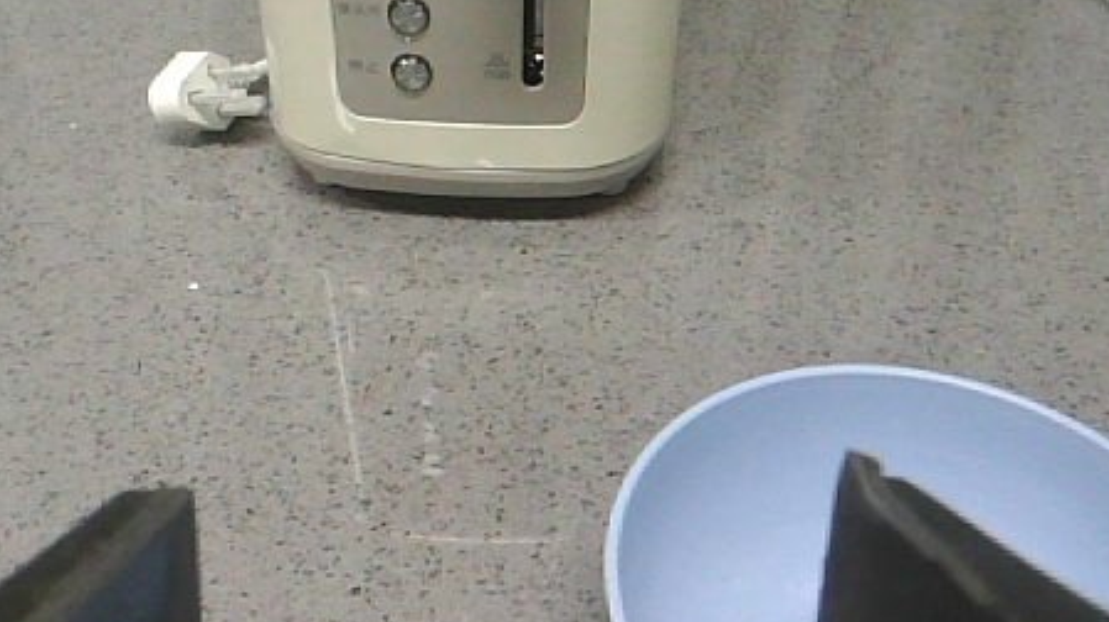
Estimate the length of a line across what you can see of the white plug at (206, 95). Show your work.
Physical size ≈ 3.0 cm
Edges: (206, 53), (206, 129)
Size in the image = 129 - 53 = 76 px
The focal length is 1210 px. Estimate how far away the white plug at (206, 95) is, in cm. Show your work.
Depth = focal length · physical size / size in the image = 1210 · 3.0 / 76 = 47.8 cm
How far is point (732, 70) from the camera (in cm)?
53.6
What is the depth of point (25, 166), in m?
0.474
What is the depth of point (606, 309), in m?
0.406
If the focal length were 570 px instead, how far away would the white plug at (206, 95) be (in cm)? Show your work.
Depth = focal length · physical size / size in the image = 570 · 3.0 / 76 = 22.5 cm
